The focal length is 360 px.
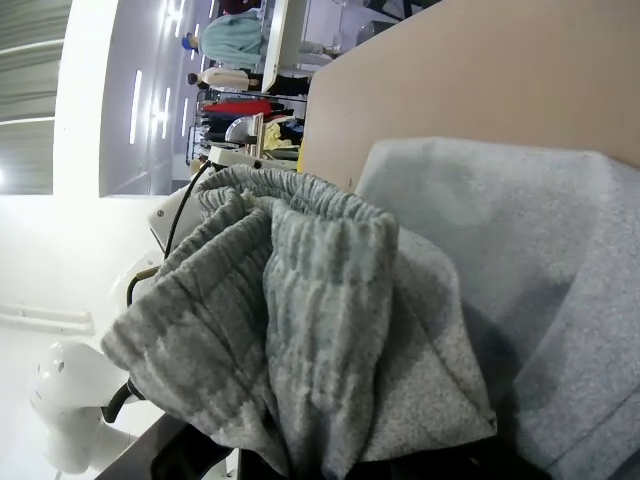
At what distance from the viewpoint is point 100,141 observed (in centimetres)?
335.8

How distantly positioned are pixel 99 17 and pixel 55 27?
707 mm

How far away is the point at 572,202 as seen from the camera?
122 mm

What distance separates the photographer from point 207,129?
3.64 meters

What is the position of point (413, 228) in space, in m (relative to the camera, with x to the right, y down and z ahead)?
(0.066, -0.015, 0.255)

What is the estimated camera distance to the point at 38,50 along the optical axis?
2.88 meters

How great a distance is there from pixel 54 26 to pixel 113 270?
307.1cm

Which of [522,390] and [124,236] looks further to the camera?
[124,236]

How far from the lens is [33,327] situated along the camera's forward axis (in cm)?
383.3

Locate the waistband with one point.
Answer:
[301, 230]

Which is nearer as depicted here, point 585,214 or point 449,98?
point 585,214

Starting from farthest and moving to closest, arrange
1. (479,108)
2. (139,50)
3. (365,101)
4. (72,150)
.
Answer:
(139,50)
(72,150)
(365,101)
(479,108)

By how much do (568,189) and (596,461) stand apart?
111 mm

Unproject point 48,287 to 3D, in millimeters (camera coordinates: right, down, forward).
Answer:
(-3484, 478, 3705)

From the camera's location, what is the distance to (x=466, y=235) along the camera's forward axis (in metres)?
0.20

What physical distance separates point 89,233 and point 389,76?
14.039ft

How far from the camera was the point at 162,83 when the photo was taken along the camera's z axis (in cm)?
513.9

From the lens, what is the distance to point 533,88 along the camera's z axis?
0.460 feet
